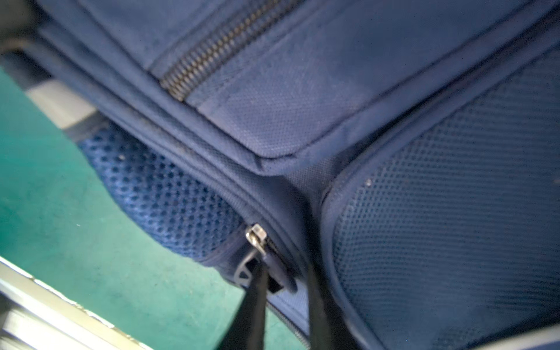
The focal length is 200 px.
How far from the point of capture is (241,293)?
0.146 m

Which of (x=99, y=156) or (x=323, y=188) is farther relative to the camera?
(x=323, y=188)

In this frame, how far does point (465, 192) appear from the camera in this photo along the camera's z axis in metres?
0.075

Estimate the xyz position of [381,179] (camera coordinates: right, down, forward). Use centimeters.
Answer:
(3.9, 0.3, 7.4)

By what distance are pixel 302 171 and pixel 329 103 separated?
0.097 feet

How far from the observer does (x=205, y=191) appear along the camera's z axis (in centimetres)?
8.2

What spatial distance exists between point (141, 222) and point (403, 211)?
0.101 metres

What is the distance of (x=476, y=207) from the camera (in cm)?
7.8

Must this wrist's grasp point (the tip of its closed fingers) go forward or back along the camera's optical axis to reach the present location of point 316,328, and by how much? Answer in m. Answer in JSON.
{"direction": "back", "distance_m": 0.031}

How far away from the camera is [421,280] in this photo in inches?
3.44

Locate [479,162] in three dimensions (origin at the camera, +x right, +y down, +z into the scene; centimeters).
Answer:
(7.2, -0.3, 7.0)

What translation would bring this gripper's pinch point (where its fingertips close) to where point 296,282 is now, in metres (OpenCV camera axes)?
(0.008, 0.000, -0.001)

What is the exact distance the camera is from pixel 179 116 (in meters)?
0.061

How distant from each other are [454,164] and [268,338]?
16.4cm

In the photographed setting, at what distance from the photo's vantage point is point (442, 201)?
7.7 cm

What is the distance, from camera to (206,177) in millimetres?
75

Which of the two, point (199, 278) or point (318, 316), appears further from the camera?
point (199, 278)

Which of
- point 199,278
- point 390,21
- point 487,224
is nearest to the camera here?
point 390,21

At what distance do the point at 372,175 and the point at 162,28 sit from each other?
79mm

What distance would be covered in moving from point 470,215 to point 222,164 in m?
0.100

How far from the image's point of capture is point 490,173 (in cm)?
7.2

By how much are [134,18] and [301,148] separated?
59 millimetres

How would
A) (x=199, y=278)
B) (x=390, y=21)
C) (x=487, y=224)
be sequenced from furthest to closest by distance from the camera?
(x=199, y=278) > (x=487, y=224) > (x=390, y=21)

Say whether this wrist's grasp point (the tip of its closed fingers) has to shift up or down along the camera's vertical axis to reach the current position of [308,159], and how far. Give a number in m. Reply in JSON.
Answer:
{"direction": "up", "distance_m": 0.054}

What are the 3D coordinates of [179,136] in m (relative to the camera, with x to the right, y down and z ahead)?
(-0.032, -0.010, 0.064)

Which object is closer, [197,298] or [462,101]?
[462,101]

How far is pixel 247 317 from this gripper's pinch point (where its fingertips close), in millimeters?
30
